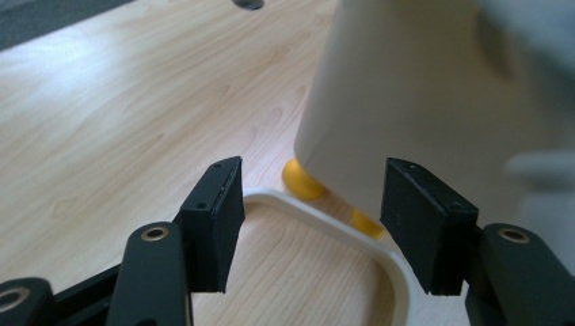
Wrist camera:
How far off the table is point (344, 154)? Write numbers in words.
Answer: Eleven centimetres.
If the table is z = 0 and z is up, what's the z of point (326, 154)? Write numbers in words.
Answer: Ten centimetres.
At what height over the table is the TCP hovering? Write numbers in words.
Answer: Sixteen centimetres.
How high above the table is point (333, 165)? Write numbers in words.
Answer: Ten centimetres.
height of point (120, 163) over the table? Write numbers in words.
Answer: Zero centimetres.
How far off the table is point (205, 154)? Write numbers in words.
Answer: Zero centimetres.
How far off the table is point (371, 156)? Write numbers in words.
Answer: Twelve centimetres.
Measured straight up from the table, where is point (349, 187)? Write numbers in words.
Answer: Nine centimetres.
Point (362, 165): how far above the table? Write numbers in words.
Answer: Eleven centimetres.
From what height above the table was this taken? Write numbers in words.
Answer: Twenty-six centimetres.
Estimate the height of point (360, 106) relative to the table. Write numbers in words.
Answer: Fifteen centimetres.
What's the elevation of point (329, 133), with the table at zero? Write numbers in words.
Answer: Twelve centimetres.
